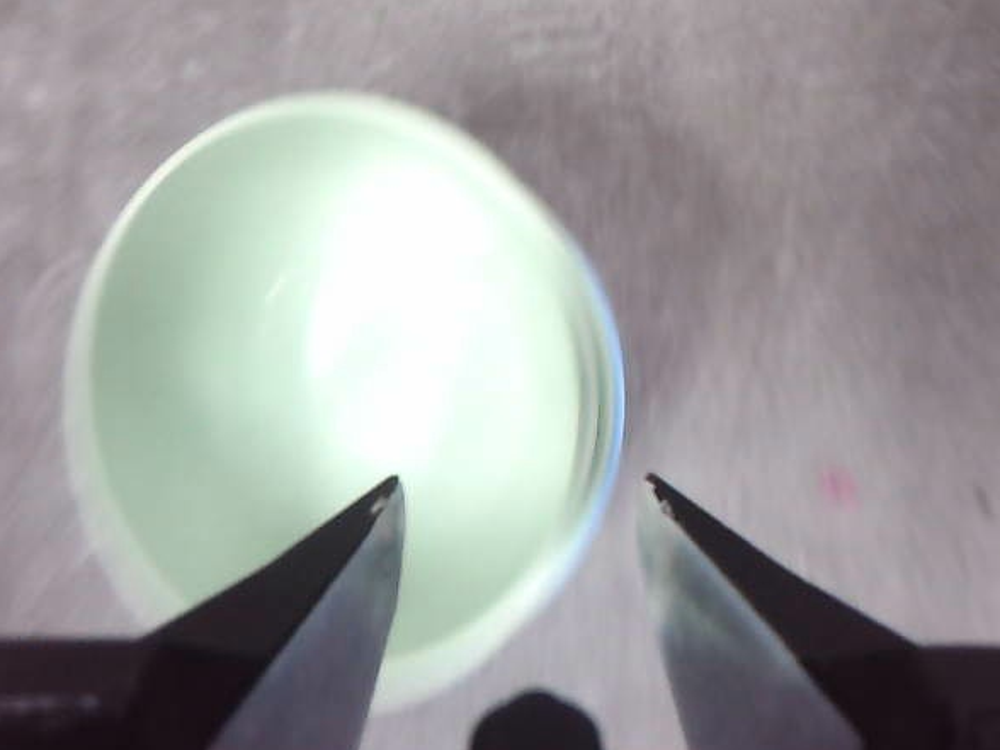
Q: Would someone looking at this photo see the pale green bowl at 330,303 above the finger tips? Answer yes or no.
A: Yes.
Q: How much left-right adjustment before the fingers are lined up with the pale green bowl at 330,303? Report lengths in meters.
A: 0.061 m to the left or so.
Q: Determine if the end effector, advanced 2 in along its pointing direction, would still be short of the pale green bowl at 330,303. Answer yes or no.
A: yes
